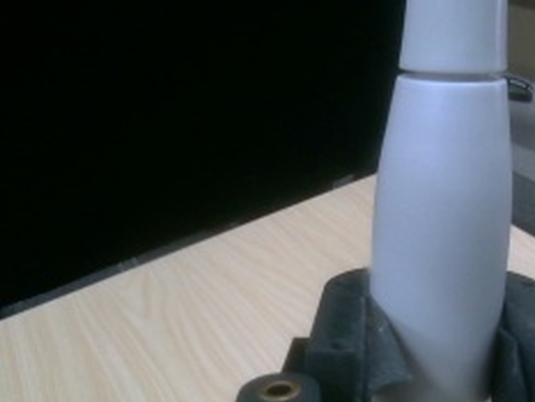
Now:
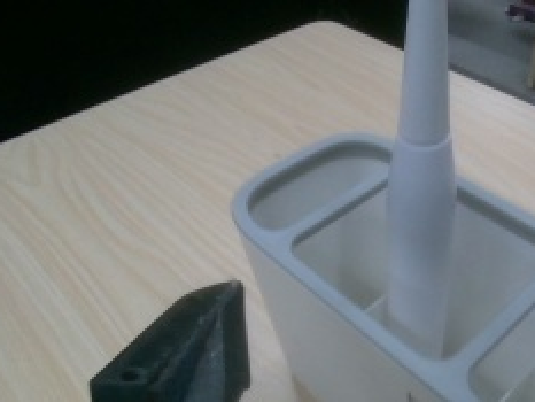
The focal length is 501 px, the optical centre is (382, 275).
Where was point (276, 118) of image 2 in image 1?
[355, 266]
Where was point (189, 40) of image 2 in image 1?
[282, 175]
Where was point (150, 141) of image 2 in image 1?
[244, 281]
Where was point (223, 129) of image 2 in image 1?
[308, 275]
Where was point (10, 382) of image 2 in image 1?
out of view
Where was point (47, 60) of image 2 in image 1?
[164, 195]
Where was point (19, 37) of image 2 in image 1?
[146, 178]
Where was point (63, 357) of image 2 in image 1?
out of view
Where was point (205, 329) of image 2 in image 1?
on the gripper
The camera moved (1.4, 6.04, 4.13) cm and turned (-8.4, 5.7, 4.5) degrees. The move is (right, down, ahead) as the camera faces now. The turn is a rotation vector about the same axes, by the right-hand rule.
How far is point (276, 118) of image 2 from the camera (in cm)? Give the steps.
In image 1: (355, 266)
Lens distortion: small
Corrected for the turn = (355, 266) rotated by (8.4, -5.7, -4.5) degrees = (300, 196)
Shift in y = 196 - 118 = 78 px
Pixels from centre = 196 - 275 = -79 px
Depth = (focal length · move down - pixels from centre · move ahead) / shift = (501 · 6.04 - (-79) · 4.13) / 78 = (3026.04 - (-326.27)) / 78 = 3352.31 / 78 = 43.0 cm
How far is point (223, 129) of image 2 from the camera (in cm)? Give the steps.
In image 1: (308, 275)
Lens distortion: small
Corrected for the turn = (308, 275) rotated by (8.4, -5.7, -4.5) degrees = (252, 208)
Shift in y = 208 - 129 = 79 px
Pixels from centre = 208 - 275 = -67 px
Depth = (focal length · move down - pixels from centre · move ahead) / shift = (501 · 6.04 - (-67) · 4.13) / 79 = (3026.04 - (-276.71)) / 79 = 3302.75 / 79 = 41.8 cm
